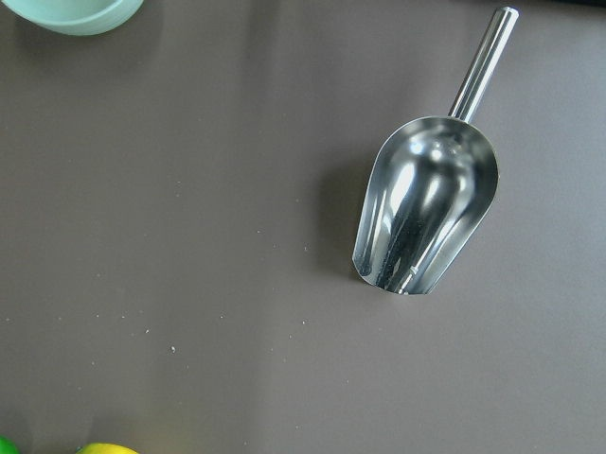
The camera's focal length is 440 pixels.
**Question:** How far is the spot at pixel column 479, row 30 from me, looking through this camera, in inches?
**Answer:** 15.3

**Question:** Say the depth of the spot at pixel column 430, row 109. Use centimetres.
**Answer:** 38.5

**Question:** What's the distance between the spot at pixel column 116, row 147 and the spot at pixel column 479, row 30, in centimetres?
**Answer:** 33.9

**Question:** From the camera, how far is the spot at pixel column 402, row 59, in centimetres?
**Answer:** 38.9

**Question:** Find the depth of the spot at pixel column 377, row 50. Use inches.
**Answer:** 15.4

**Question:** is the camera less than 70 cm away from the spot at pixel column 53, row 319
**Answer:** Yes.

